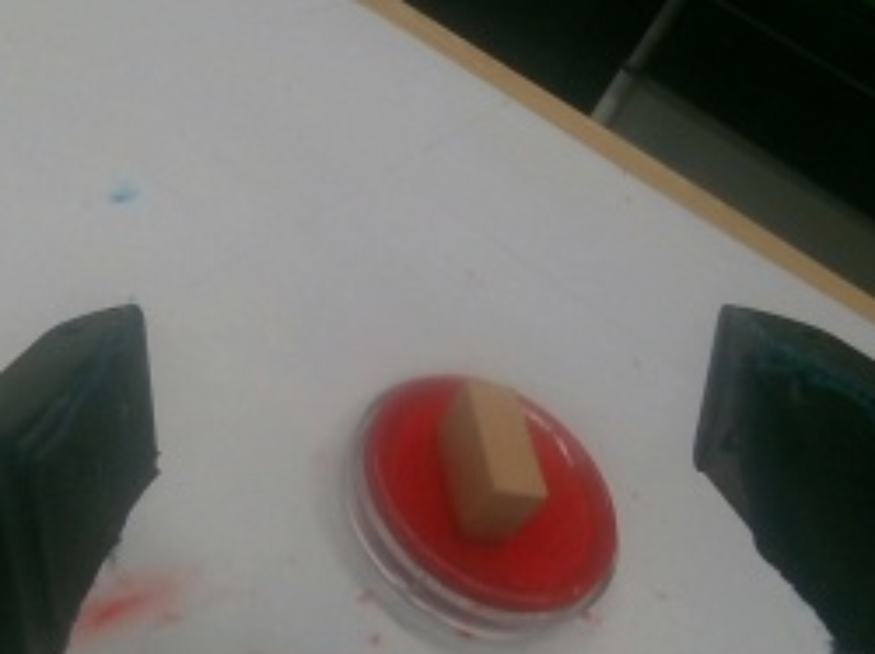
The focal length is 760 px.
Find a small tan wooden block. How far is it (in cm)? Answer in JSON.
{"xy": [495, 473], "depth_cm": 18.2}
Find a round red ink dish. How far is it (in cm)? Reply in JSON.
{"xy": [498, 589], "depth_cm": 18.5}
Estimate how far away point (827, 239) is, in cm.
150.3
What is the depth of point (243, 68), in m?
0.359
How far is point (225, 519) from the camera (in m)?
0.190
